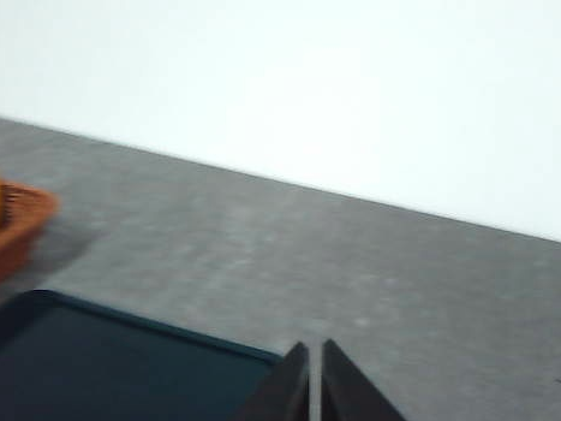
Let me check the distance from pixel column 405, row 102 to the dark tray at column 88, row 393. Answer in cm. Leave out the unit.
50.5
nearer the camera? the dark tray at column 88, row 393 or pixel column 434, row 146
dark tray at column 88, row 393
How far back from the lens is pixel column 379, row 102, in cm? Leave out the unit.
71.4
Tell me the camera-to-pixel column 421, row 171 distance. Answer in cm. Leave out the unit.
73.4
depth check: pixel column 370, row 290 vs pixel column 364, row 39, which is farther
pixel column 364, row 39
